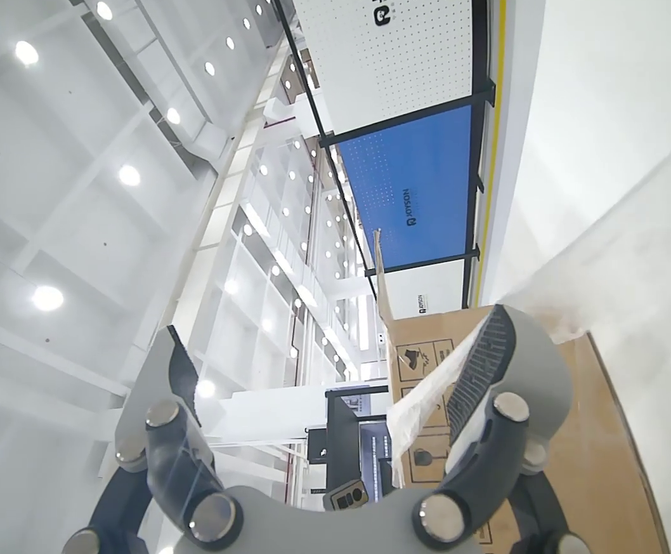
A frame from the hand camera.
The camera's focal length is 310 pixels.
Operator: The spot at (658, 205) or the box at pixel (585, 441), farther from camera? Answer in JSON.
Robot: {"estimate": "box at pixel (585, 441)"}
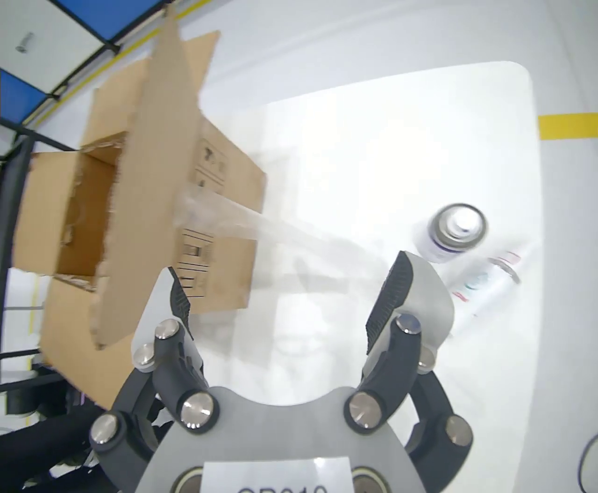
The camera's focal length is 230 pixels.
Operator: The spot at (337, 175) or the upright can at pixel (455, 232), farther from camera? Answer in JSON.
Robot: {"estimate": "spot at (337, 175)"}
